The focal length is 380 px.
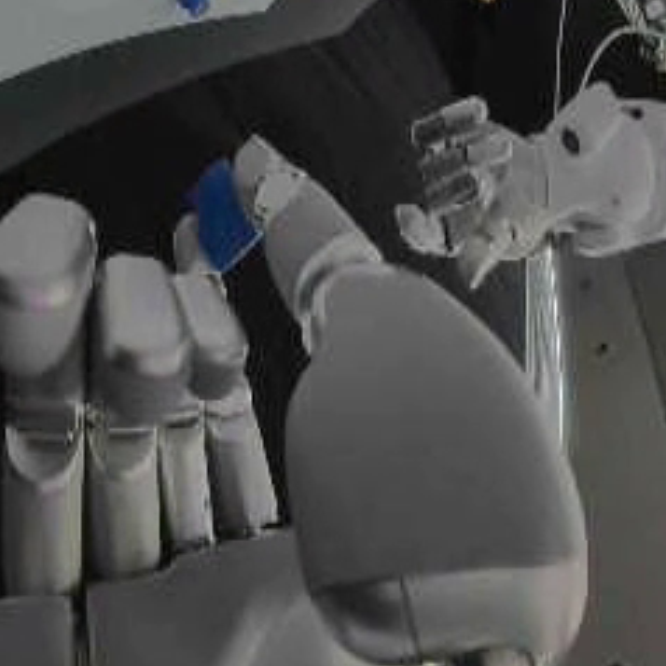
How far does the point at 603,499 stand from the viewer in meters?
1.50

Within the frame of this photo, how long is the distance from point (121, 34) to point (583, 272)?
288.9cm

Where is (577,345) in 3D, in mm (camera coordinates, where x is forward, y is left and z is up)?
(2081, -1506, -71)

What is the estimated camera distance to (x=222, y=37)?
0.35 meters

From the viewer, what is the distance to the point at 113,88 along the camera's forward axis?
0.860ft

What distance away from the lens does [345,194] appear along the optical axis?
115.6 centimetres

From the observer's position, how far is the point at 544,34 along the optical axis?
2.13 m

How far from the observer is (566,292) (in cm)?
237.7

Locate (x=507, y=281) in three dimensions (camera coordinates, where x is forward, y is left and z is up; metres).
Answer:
(2.299, -1.125, 0.255)

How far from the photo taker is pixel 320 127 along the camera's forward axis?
44.51 inches

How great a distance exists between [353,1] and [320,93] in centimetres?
62.9

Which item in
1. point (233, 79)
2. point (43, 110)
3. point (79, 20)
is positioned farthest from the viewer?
point (233, 79)

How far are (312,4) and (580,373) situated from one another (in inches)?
85.54

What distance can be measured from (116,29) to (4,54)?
0.09 m

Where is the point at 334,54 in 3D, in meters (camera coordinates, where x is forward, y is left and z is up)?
(1.312, -0.027, 0.859)

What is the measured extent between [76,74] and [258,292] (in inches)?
21.06

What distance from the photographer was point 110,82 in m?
0.25

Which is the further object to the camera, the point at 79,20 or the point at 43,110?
the point at 43,110

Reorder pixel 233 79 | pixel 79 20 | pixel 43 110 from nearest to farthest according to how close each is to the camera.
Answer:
pixel 79 20 < pixel 43 110 < pixel 233 79

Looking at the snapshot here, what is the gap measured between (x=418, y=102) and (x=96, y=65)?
6.488 ft

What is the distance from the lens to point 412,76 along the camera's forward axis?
1925 millimetres
